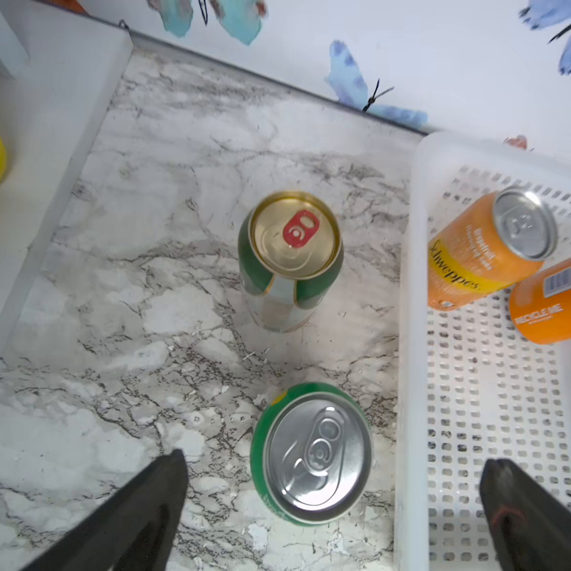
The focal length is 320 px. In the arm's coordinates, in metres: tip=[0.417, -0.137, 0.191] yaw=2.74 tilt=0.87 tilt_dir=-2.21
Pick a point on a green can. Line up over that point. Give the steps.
Green can: at (312, 454)
Going straight down, the gripper lands at: (299, 454)
Error right in the image ≈ 0.007 m
Error up in the image ≈ 0.000 m
Image right, in the arm's axes = (cos(yaw), sin(yaw)) = (cos(2.74), sin(2.74)) = (-0.920, 0.391)
Image up, in the arm's axes = (-sin(yaw), cos(yaw)) = (-0.391, -0.920)
Move = error right × image right + error up × image up = 0.007 × (-0.920, 0.391) + 0.000 × (-0.391, -0.920) = (-0.006, 0.003) m
New position = tip + move = (0.417, -0.137) + (-0.006, 0.003) = (0.411, -0.134) m
Distance to move = √((-0.006)² + 0.003²) = 0.007 m
Lined up before moving (within 0.02 m)? 0.007 < 0.02, so yes
